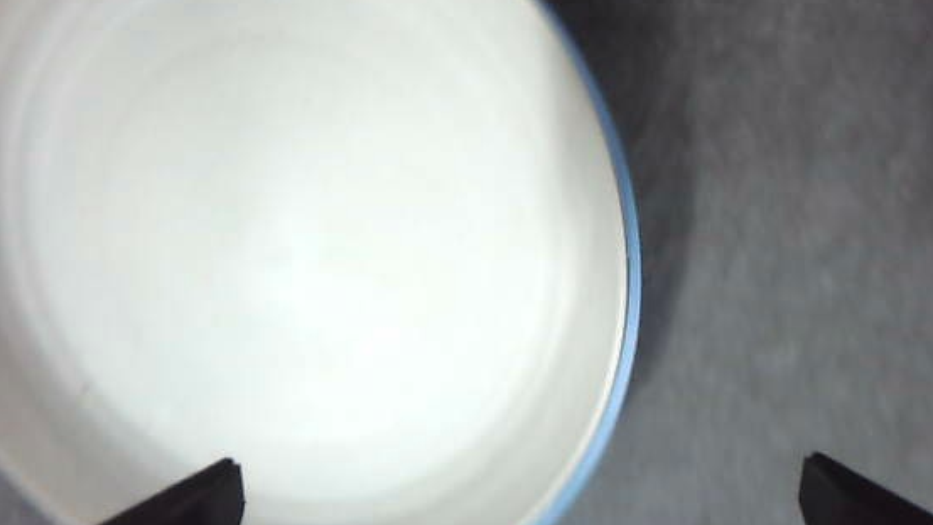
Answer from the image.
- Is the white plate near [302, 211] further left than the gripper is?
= Yes
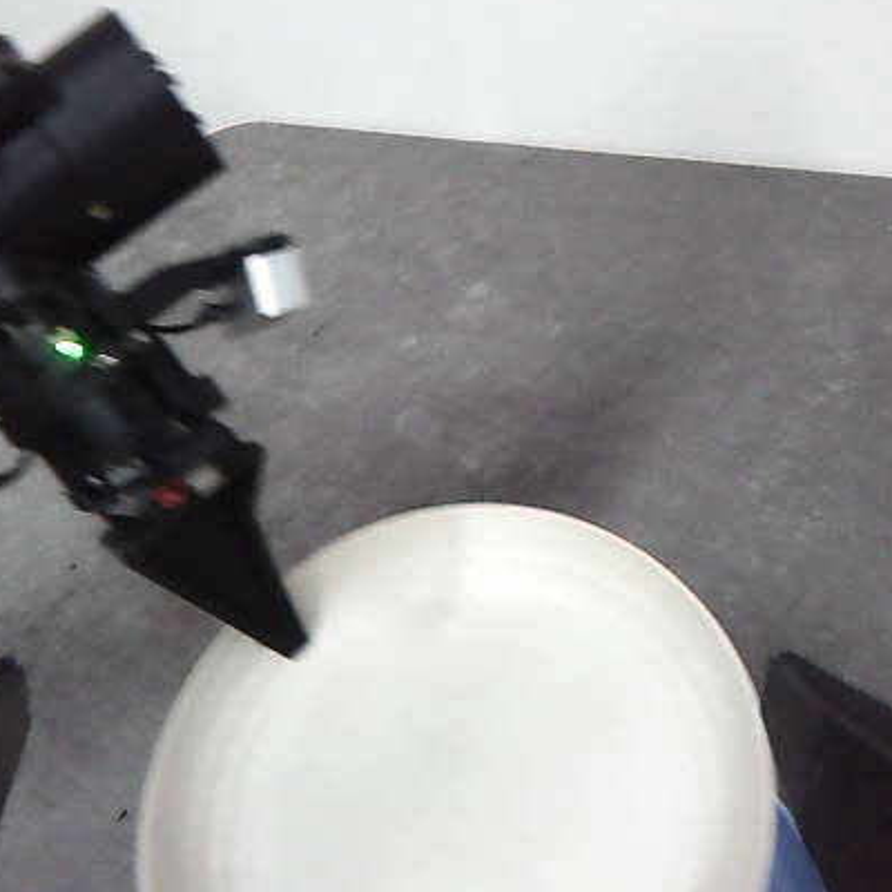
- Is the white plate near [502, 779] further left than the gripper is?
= No
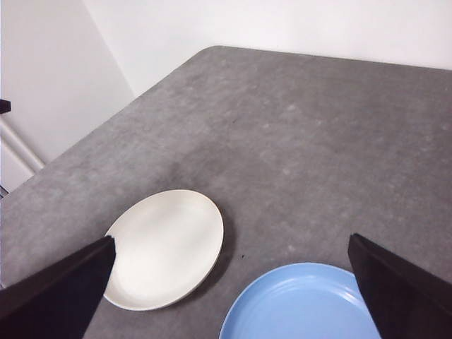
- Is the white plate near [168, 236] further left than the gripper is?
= Yes
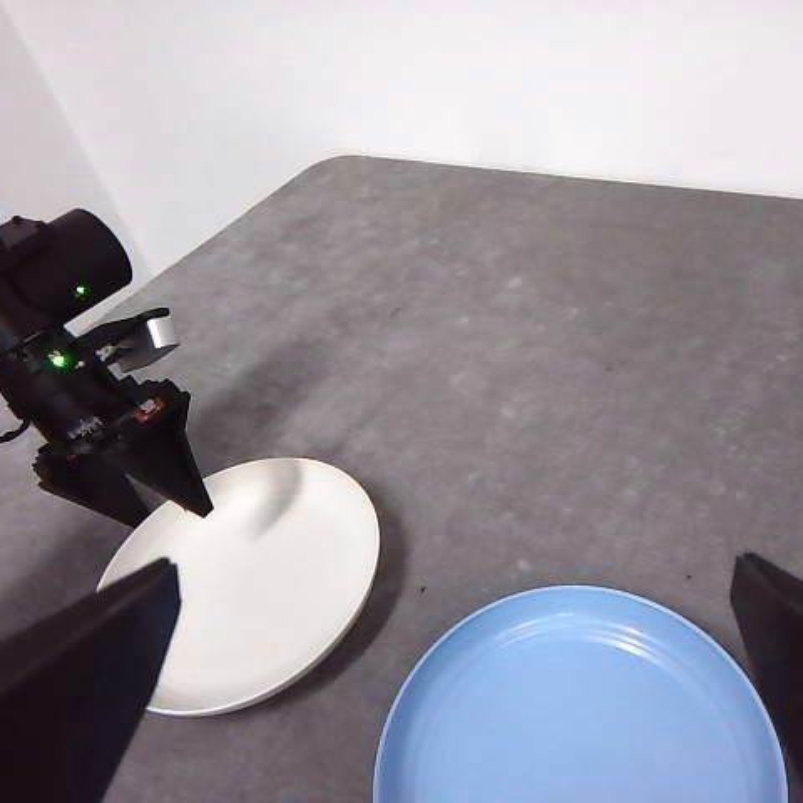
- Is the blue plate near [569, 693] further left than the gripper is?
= No
